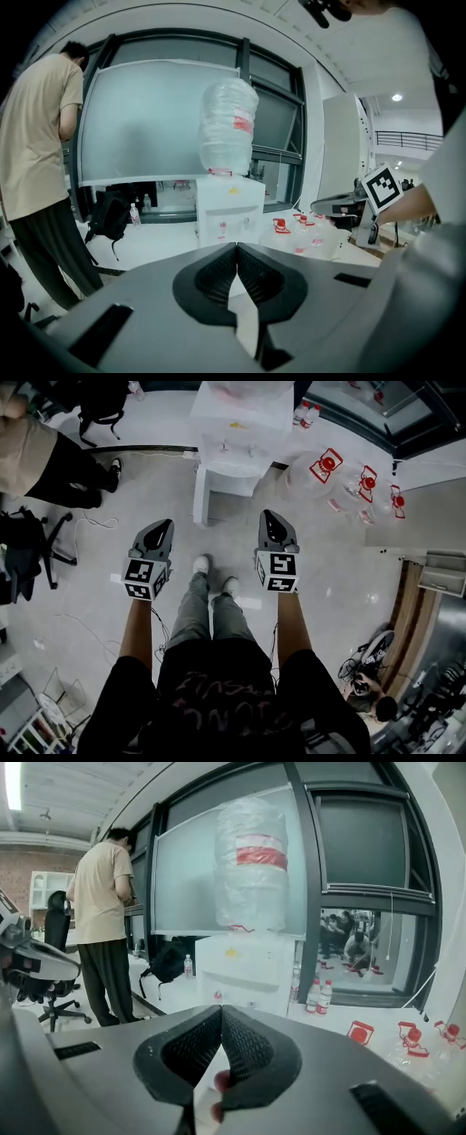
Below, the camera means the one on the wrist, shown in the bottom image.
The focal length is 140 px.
### How far is the dispenser near column 248, row 966 from where the picture was taken? Use a full sentence.
The distance between the lens and the dispenser near column 248, row 966 is 370 millimetres.

### Estimate how far from the lens the spot at pixel column 260, row 1003 is. Use a full sentence.
Looking through the camera, the spot at pixel column 260, row 1003 is about 414 millimetres away.

### Of the two, the spot at pixel column 315, row 1020 and the spot at pixel column 141, row 995, which is closest to the camera? Use a full sentence.
Looking at the spot at pixel column 315, row 1020 and the spot at pixel column 141, row 995, the camera sits closer to the spot at pixel column 315, row 1020.

